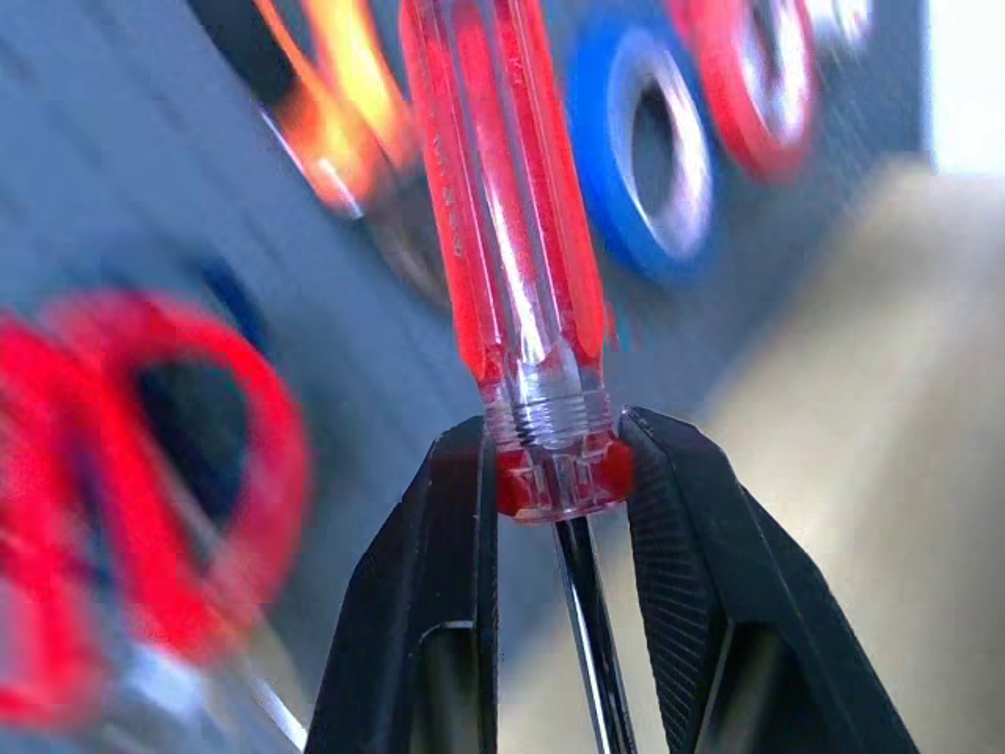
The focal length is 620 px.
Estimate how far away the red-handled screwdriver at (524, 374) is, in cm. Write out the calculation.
True span: about 2.0 cm
Edge pixels: (478, 383), (600, 361)
Span in the image = sqrt((600 - 478)^2 + (383 - 361)^2) = 124 px
Distance from the camera = focal length * true span / span in the image = 620 * 2.0 / 124 = 10.0 cm
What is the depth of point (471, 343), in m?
0.100
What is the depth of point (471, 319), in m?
0.100
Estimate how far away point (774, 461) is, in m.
0.359
